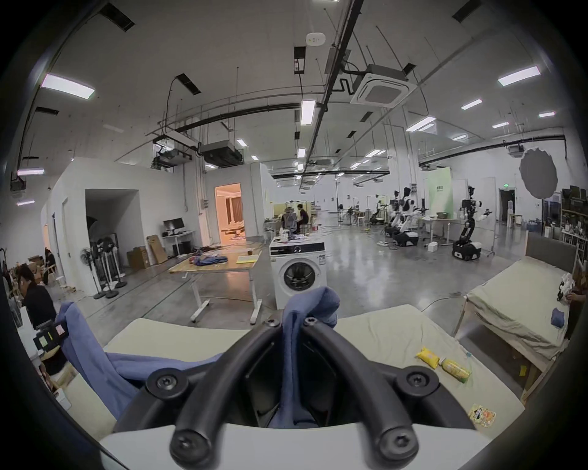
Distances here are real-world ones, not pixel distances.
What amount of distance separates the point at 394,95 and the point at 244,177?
5678 millimetres

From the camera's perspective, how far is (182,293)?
2.530 meters

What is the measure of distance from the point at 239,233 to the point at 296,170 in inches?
156.51

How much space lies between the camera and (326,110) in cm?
369.2

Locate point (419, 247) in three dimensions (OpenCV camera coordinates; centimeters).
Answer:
(328.5, 32.0, 379.7)

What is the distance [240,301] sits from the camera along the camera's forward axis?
2.287 metres

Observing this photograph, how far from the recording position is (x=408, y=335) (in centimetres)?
66.8

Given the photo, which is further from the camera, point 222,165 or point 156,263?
point 222,165

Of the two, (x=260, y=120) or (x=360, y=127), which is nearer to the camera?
(x=260, y=120)

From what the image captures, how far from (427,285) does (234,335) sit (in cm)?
264.1

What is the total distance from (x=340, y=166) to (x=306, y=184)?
86.06 inches

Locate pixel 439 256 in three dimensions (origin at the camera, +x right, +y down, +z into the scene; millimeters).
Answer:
(3233, 462, 2967)

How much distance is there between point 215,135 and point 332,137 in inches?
229.02

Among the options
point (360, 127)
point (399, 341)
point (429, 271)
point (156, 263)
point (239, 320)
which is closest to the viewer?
point (399, 341)

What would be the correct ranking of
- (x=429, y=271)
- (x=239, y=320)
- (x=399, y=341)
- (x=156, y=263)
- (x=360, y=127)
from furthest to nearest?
(x=360, y=127) → (x=156, y=263) → (x=429, y=271) → (x=239, y=320) → (x=399, y=341)

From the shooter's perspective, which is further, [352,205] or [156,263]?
[352,205]

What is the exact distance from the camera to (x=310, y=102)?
2.917 metres

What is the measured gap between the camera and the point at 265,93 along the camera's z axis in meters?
4.534

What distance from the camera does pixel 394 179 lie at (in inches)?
236.24

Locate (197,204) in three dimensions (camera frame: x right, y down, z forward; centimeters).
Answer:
(-360.7, -116.0, 576.1)

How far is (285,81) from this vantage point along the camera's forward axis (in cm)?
404.5

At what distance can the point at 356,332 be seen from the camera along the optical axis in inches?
31.10

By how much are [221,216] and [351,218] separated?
5.786 meters
